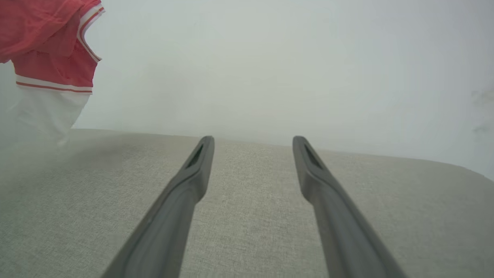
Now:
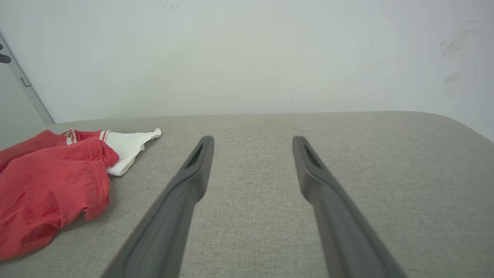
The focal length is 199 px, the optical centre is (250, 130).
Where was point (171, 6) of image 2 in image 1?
[198, 28]
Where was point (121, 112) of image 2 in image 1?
[134, 123]
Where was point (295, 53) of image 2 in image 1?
[319, 86]
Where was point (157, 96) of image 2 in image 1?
[173, 112]
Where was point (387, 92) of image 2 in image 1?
[412, 136]
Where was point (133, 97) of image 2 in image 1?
[148, 110]
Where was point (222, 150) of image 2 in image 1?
[236, 188]
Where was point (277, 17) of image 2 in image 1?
[303, 49]
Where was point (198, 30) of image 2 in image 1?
[222, 53]
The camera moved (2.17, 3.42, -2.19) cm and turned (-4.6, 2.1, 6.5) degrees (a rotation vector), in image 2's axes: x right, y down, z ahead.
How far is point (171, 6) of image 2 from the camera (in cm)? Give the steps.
In image 1: (198, 28)
Lens distortion: small
Without the rotation = (198, 28) rotated by (4.6, -2.1, -6.5) degrees = (175, 13)
Parallax in y = 13 - 6 = 7 px, too small to triangulate
Depth by eye ~ 53.1 cm
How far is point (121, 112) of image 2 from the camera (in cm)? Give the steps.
In image 1: (134, 123)
Lens distortion: small
Without the rotation = (134, 123) rotated by (4.6, -2.1, -6.5) degrees = (123, 121)
Parallax in y = 121 - 112 = 9 px, too small to triangulate
Depth by eye ~ 72.4 cm
